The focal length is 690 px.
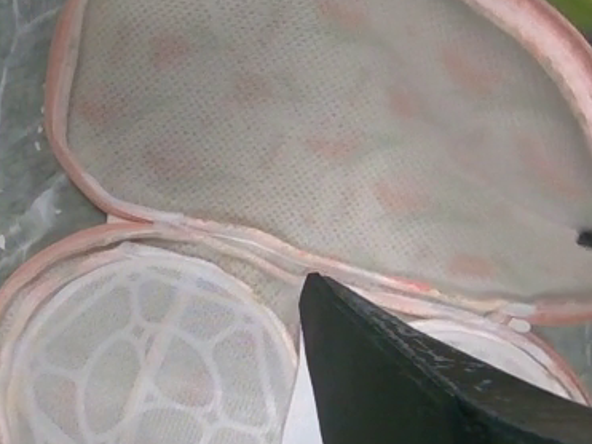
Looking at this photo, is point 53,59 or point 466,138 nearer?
point 466,138

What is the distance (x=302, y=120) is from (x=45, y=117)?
13.0 cm

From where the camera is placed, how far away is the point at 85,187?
33.7 centimetres

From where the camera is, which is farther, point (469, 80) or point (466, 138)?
point (466, 138)

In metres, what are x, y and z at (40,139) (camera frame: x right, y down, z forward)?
(-0.129, -0.042, 0.334)

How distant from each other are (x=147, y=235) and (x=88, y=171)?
0.157 feet

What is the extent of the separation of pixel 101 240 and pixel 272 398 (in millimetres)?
123

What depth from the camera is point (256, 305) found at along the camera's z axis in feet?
1.145

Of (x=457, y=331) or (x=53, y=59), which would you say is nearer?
(x=53, y=59)

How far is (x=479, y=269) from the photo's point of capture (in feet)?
1.200

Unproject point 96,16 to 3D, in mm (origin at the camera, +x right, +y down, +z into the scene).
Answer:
(-99, -103, 330)

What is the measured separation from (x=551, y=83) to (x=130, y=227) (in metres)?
0.186

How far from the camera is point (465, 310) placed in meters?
0.381

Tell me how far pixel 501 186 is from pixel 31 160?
0.716 feet

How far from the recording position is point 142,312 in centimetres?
33.4

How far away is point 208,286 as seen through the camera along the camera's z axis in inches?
13.29

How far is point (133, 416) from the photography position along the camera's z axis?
334 mm

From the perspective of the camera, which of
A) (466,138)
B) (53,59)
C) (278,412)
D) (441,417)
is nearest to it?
(441,417)

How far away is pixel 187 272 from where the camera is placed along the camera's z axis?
0.333 m

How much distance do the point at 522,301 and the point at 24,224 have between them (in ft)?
0.817

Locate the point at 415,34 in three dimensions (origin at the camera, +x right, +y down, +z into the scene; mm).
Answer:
(45, -74, 286)

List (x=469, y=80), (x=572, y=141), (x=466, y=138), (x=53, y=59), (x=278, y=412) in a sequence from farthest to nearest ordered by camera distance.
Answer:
(x=278, y=412) → (x=53, y=59) → (x=466, y=138) → (x=469, y=80) → (x=572, y=141)

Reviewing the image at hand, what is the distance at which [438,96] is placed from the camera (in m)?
0.301
